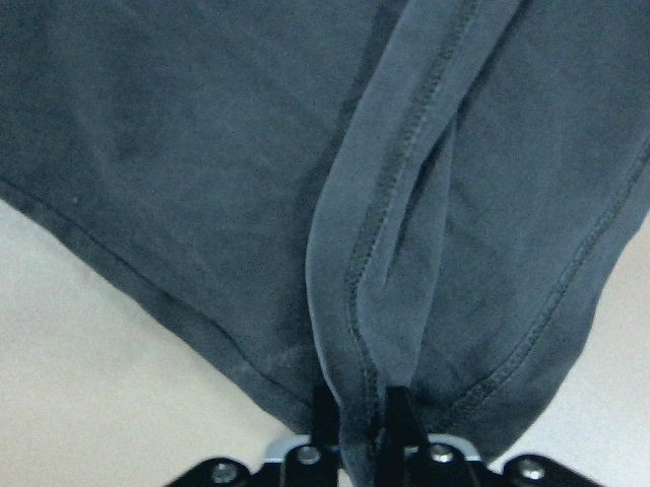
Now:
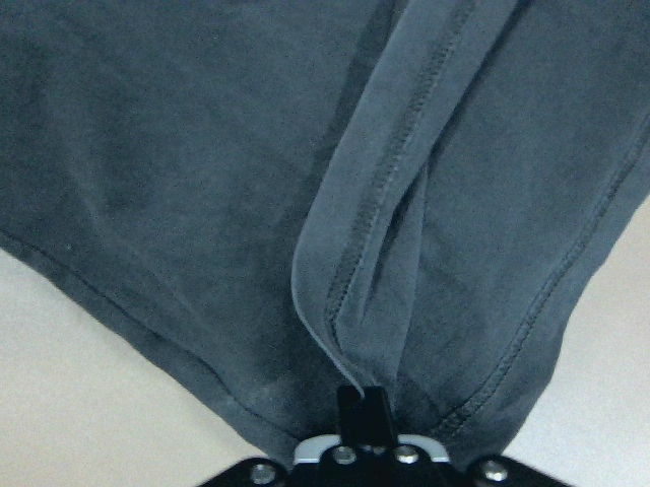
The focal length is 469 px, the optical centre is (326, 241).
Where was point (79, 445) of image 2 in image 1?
[86, 410]
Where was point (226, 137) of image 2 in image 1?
[245, 85]
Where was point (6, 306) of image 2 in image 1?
[8, 262]
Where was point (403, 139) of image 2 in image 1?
[432, 89]
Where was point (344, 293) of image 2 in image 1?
[368, 256]
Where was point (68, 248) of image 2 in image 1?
[74, 200]
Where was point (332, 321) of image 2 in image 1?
[354, 285]
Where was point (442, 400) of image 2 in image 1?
[466, 370]
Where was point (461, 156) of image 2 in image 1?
[493, 114]
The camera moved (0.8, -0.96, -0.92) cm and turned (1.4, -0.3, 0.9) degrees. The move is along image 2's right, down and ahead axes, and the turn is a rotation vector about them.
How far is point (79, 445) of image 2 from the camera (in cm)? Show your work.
Match in image 1: (86, 410)
Lens distortion: small
Without the rotation = (86, 410) rotated by (-1.4, 0.3, -0.9) degrees = (90, 426)
Parallax in y = 426 − 445 = -19 px
Pixels from centre = 426 − 241 = 185 px
Depth = (focal length × move down − pixels from centre × move ahead) / parallax = (469 × (-0.96) − 185 × (-0.92)) / (-19) = (-450.24 − (-170.2)) / (-19) = -280.04 / (-19) = 14.7 cm
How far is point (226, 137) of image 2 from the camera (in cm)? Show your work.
Match in image 1: (245, 85)
Lens distortion: small
Without the rotation = (245, 85) rotated by (-1.4, 0.3, -0.9) degrees = (246, 99)
Parallax in y = 99 − 137 = -38 px
Pixels from centre = 99 − 241 = -142 px
Depth = (focal length × move down − pixels from centre × move ahead) / parallax = (469 × (-0.96) − (-142) × (-0.92)) / (-38) = (-450.24 − 130.64) / (-38) = -580.88 / (-38) = 15.3 cm
